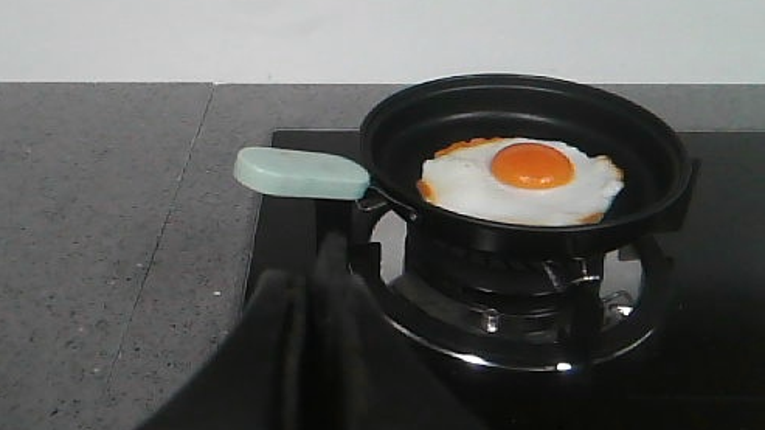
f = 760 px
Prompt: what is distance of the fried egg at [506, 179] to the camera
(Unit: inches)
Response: 15.4

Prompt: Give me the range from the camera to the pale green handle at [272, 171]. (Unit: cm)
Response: 32.1

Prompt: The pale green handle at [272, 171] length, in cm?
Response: 6.1

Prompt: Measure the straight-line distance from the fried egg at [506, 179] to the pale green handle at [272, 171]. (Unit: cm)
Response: 13.6

